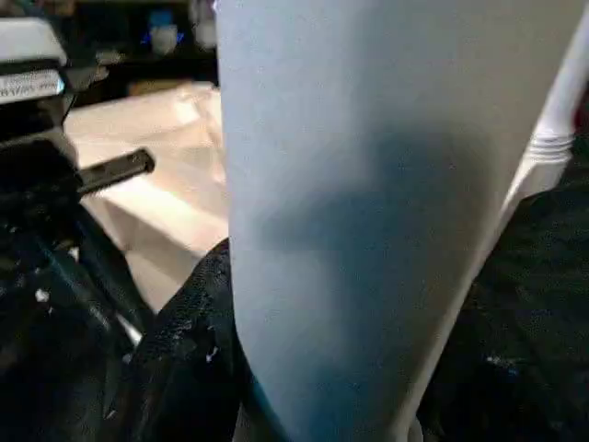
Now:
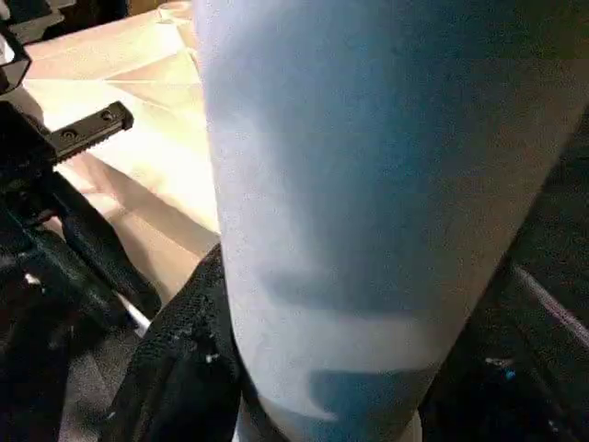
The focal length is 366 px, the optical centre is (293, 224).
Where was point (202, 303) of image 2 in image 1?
on the gripper
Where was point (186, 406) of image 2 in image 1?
on the gripper
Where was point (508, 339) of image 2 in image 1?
on the gripper
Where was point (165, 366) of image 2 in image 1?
on the gripper
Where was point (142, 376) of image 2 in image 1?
on the gripper
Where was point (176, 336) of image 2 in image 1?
on the gripper
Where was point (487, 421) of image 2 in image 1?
on the gripper
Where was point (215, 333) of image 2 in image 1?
on the gripper
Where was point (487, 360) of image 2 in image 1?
on the gripper
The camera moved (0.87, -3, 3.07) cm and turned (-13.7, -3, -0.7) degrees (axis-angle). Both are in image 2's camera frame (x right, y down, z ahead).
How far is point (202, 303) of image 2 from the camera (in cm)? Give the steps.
Match in image 1: it moves with the camera, so can't triangulate
Depth ~ 7.2 cm
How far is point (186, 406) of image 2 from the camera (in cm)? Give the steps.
Match in image 1: it moves with the camera, so can't triangulate
Depth ~ 6.0 cm
